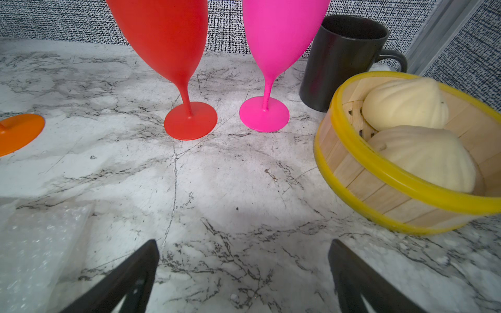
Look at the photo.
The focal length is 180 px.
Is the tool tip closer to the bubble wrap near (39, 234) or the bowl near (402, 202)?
bowl
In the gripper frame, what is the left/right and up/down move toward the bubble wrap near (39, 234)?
left: 19.2 cm; down: 4.9 cm
